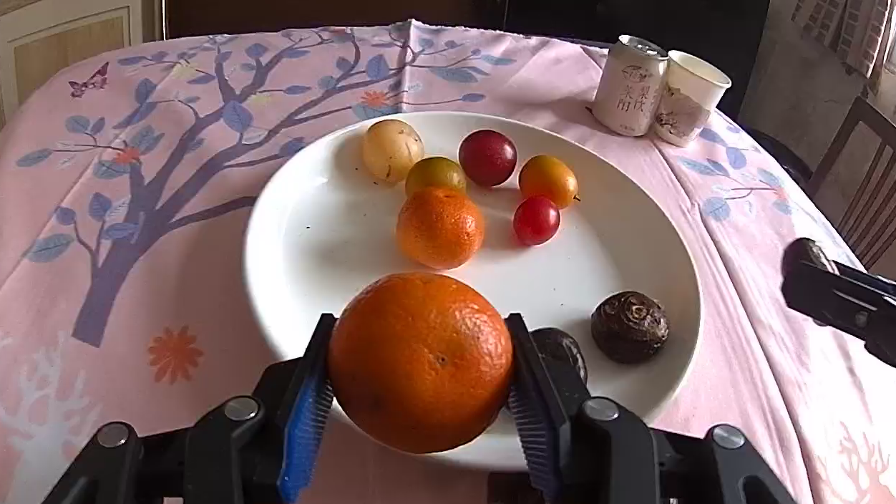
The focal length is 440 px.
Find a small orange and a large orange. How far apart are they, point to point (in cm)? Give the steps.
Small orange: at (439, 223), depth ≈ 22.3 cm
Large orange: at (419, 349), depth ≈ 9.0 cm
Difference in the image plane ≈ 2.7 cm
Depth difference = 22.3 - 9.0 = 13.3 cm
Distance = √(difference in the image plane² + depth difference²) = √(2.7² + 13.3²) = 13.6 cm
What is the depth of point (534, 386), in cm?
8.8
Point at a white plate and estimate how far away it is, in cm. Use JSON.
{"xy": [319, 235], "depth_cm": 25.6}
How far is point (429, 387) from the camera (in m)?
0.087
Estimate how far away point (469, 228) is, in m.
0.227
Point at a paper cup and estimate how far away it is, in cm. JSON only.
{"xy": [693, 84], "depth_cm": 35.1}
